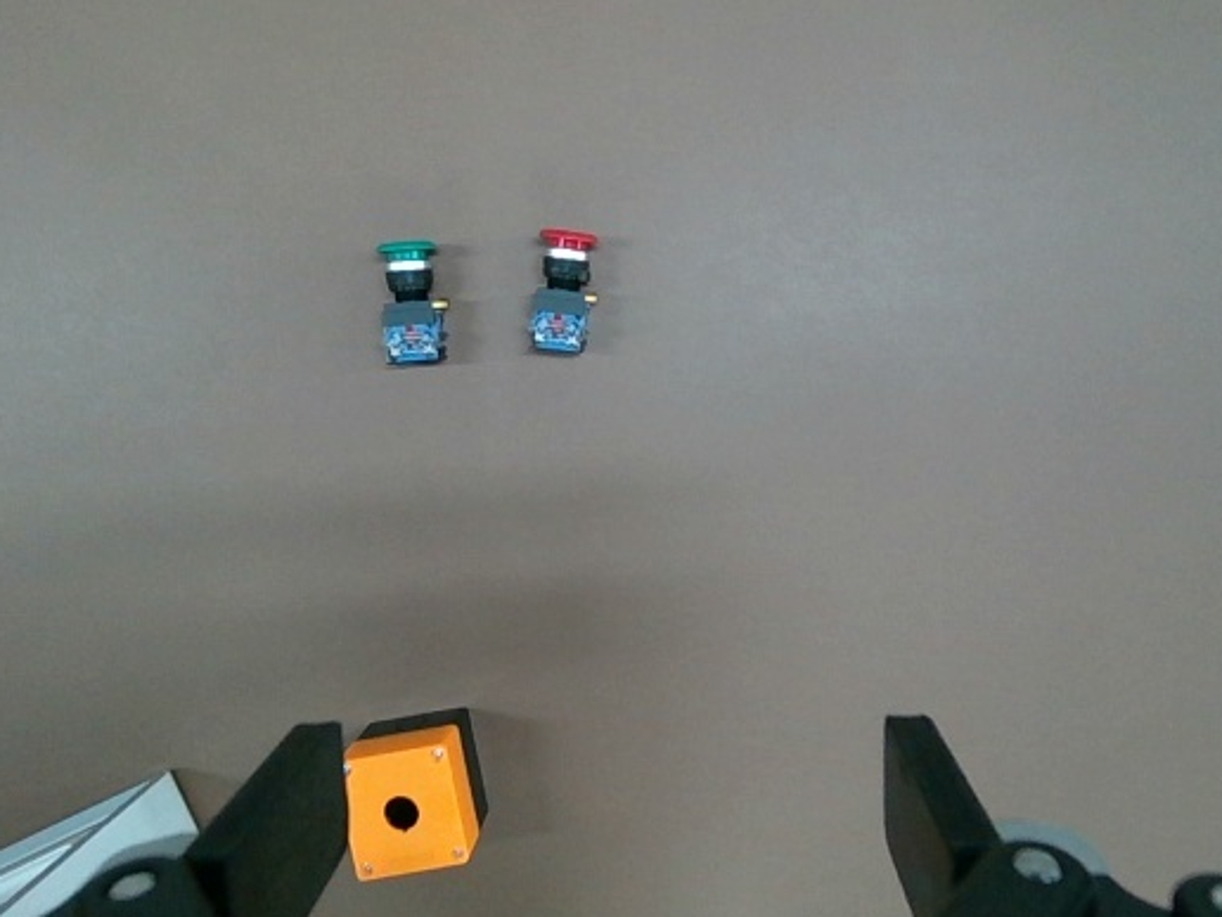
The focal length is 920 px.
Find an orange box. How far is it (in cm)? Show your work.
Pixel: (415, 787)
Edge pixels: (398, 718), (426, 870)
Apparent span = √((426 - 398)² + (870 - 718)²) = 155 px
Physical span ≈ 9.8 cm
Distance from the camera = focal length · physical span / apparent span = 920 · 9.8 / 155 = 58.2 cm
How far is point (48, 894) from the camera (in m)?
0.513
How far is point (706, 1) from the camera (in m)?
0.604
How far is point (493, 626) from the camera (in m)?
0.631
